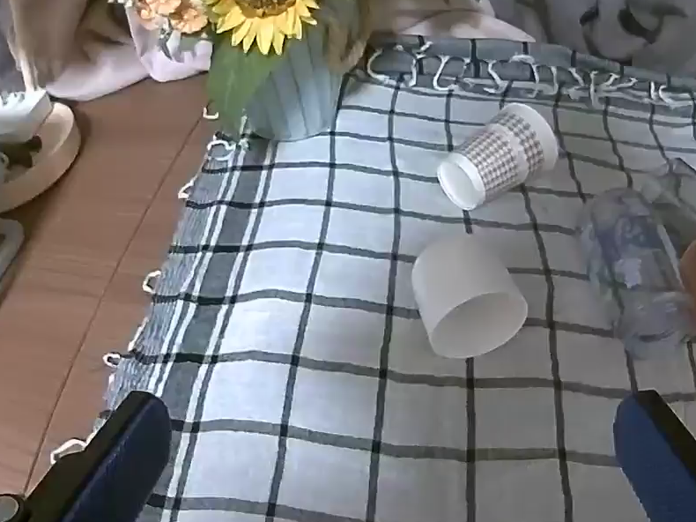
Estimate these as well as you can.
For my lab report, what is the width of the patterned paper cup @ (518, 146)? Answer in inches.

About 2.2 in across.

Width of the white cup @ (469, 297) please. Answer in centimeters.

6.3 cm or so.

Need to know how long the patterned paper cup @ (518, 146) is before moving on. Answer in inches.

around 4.4 in

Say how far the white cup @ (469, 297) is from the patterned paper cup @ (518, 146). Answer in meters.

About 0.182 m.

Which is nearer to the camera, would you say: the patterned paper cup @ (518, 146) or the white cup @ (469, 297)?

Going with the white cup.

